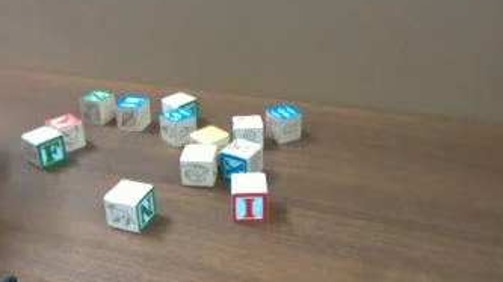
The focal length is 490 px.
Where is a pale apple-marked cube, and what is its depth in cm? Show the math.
Position in the image: (200, 156)
Edge pixels: (198, 145), (198, 186)
Apparent span = 186 - 145 = 41 px
Real span ≈ 3.8 cm
Depth = focal length * real span / apparent span = 490 * 3.8 / 41 = 45.4 cm
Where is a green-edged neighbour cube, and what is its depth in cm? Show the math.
Position in the image: (46, 153)
Edge pixels: (38, 128), (51, 168)
Apparent span = sqrt((51 - 38)^2 + (168 - 128)^2) = 42 px
Real span ≈ 4.3 cm
Depth = focal length * real span / apparent span = 490 * 4.3 / 42 = 50.2 cm
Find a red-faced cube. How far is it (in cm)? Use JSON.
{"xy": [70, 125], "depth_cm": 51.9}
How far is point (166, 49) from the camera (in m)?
0.674
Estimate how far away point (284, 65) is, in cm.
63.3
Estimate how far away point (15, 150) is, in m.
0.529
